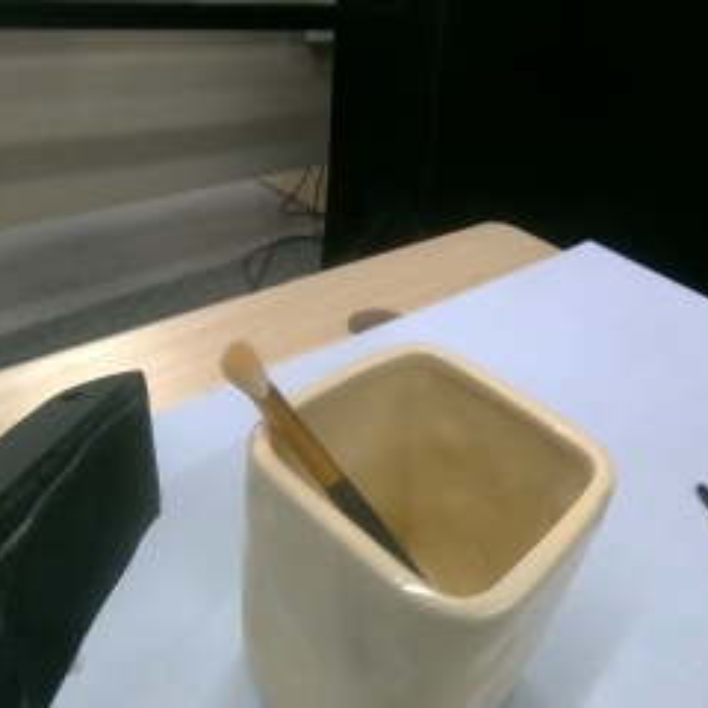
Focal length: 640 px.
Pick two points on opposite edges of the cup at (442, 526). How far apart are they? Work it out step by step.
Actual size ≈ 9.0 cm
Edges: (249, 526), (594, 526)
Apparent size = 594 - 249 = 345 px
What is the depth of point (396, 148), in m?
1.43
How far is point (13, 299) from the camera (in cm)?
146.0
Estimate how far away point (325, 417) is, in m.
0.19
